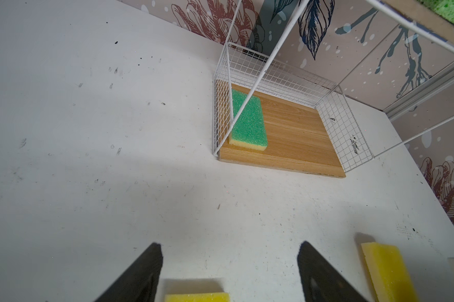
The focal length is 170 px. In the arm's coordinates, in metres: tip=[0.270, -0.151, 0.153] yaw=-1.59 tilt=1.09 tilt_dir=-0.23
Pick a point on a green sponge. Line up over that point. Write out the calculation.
Green sponge: at (248, 136)
Where the gripper would land: (181, 263)
Offset right in the image: about 0.081 m
Offset up in the image: about 0.174 m
Image right, in the arm's axes = (cos(yaw), sin(yaw)) = (cos(-1.59), sin(-1.59)) = (-0.019, -1.000)
Image up, in the arm's axes = (-sin(yaw), cos(yaw)) = (1.000, -0.019)
Move = offset right * image right + offset up * image up = 0.081 * (-0.019, -1.000) + 0.174 * (1.000, -0.019) = (0.172, -0.084) m
Goal = tip + move = (0.270, -0.151) + (0.172, -0.084) = (0.442, -0.235) m
Length of the move = sqrt(0.172^2 + (-0.084)^2) = 0.191 m
Already lined up (within 0.02 m)? 0.191 >= 0.02, so no
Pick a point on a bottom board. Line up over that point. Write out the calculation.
Bottom board: at (299, 150)
Where the gripper would land: (181, 263)
Offset right in the image: about 0.212 m
Offset up in the image: about 0.190 m
Image right, in the arm's axes = (cos(yaw), sin(yaw)) = (cos(-1.59), sin(-1.59)) = (-0.019, -1.000)
Image up, in the arm's axes = (-sin(yaw), cos(yaw)) = (1.000, -0.019)
Move = offset right * image right + offset up * image up = 0.212 * (-0.019, -1.000) + 0.190 * (1.000, -0.019) = (0.186, -0.216) m
Goal = tip + move = (0.270, -0.151) + (0.186, -0.216) = (0.456, -0.367) m
Length of the move = sqrt(0.186^2 + (-0.216)^2) = 0.285 m
Already lined up (within 0.02 m)? 0.285 >= 0.02, so no
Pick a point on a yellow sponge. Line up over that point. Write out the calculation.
Yellow sponge: at (394, 287)
Where the gripper would land: (181, 263)
Offset right in the image: about 0.314 m
Offset up in the image: about -0.028 m
Image right, in the arm's axes = (cos(yaw), sin(yaw)) = (cos(-1.59), sin(-1.59)) = (-0.019, -1.000)
Image up, in the arm's axes = (-sin(yaw), cos(yaw)) = (1.000, -0.019)
Move = offset right * image right + offset up * image up = 0.314 * (-0.019, -1.000) + (-0.028) * (1.000, -0.019) = (-0.034, -0.313) m
Goal = tip + move = (0.270, -0.151) + (-0.034, -0.313) = (0.236, -0.464) m
Length of the move = sqrt((-0.034)^2 + (-0.313)^2) = 0.315 m
Already lined up (within 0.02 m)? 0.315 >= 0.02, so no
